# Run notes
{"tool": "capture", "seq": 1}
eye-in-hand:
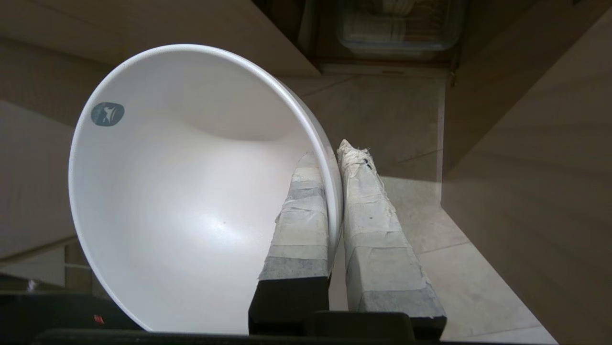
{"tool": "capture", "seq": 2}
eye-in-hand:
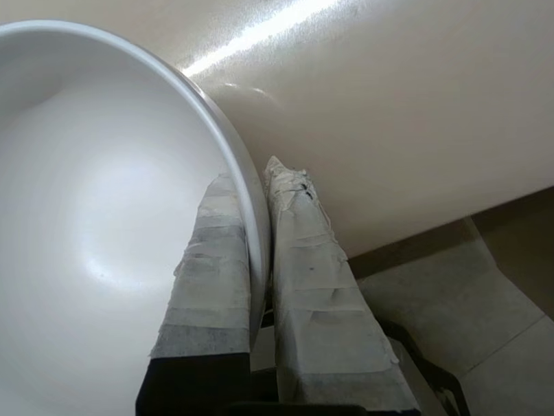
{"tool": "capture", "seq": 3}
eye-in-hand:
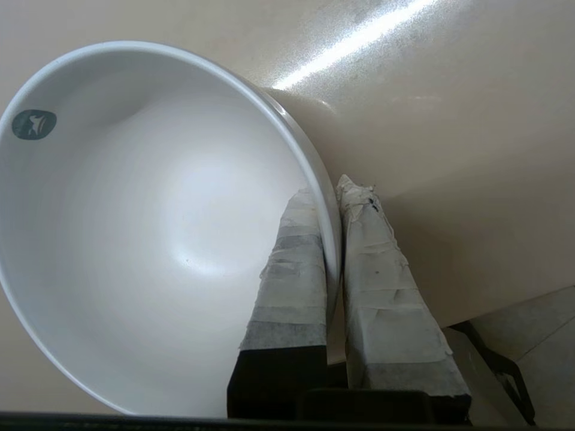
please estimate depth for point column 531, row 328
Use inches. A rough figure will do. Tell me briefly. The depth is 42 inches.
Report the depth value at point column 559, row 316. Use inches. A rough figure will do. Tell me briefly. That's 41 inches.
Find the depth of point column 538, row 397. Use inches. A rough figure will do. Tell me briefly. Roughly 44 inches.
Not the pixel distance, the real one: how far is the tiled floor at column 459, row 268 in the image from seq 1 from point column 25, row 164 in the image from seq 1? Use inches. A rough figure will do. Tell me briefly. roughly 60 inches
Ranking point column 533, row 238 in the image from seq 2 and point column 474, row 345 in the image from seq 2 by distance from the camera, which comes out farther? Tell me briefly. I'd go with point column 474, row 345 in the image from seq 2.
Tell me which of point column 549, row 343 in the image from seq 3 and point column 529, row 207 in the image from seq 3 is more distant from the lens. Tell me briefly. Probably point column 549, row 343 in the image from seq 3.
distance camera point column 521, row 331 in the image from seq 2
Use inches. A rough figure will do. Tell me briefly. I'd say 46 inches.
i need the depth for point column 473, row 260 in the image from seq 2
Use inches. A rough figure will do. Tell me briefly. Close to 44 inches.
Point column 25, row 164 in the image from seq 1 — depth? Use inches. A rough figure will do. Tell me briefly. That's 40 inches.
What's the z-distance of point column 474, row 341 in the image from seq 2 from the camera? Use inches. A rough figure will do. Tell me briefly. Maybe 47 inches.
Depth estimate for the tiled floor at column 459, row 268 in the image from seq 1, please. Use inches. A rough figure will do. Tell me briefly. Roughly 43 inches from the viewpoint.
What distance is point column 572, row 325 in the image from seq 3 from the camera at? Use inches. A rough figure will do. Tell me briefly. I'd estimate 41 inches.
